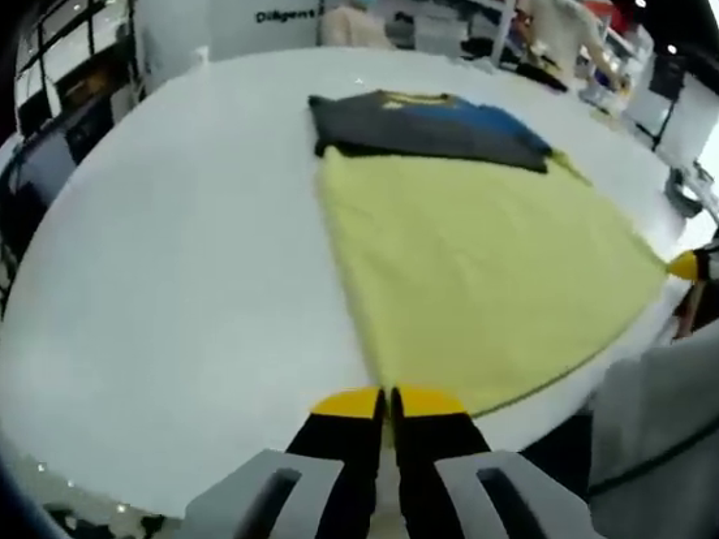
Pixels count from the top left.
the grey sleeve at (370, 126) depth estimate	0.288 m
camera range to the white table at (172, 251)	0.176 m
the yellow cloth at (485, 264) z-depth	0.177 m
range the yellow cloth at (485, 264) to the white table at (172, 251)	0.230 m
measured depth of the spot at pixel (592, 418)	0.111 m
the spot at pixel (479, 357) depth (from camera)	0.138 m
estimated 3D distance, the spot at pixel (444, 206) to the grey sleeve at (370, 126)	0.147 m
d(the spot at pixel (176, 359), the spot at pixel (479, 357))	0.174 m
